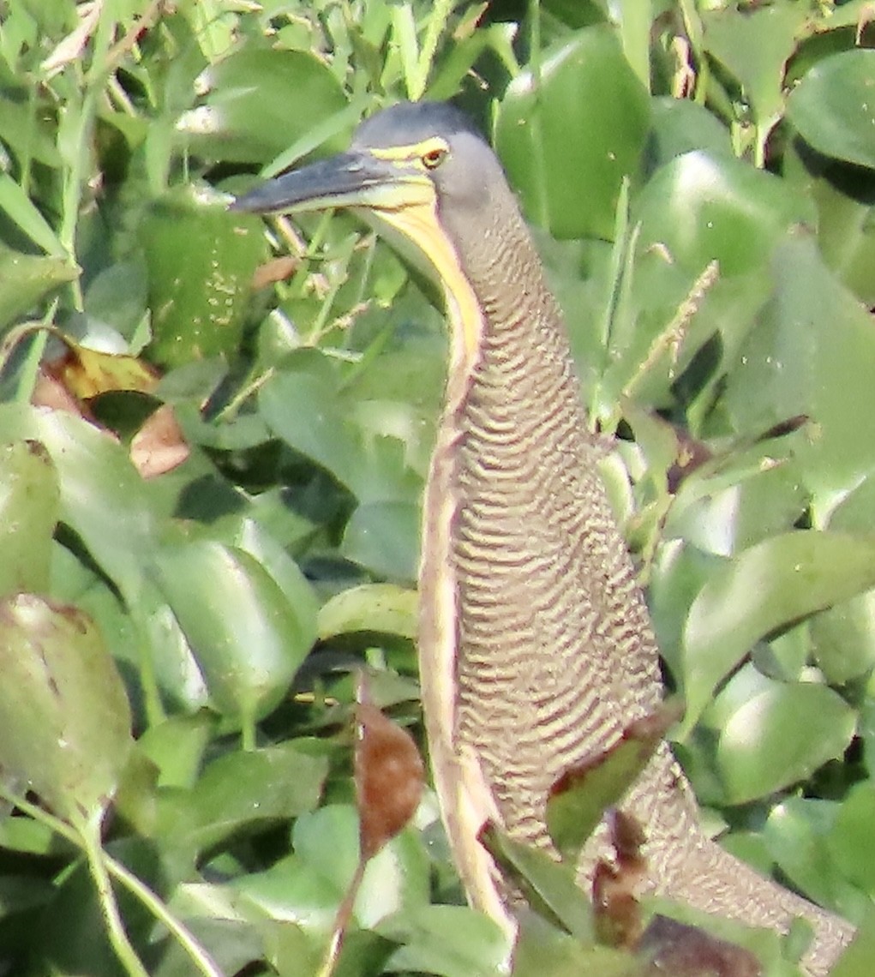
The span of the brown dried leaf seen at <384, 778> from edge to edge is 3 cm.
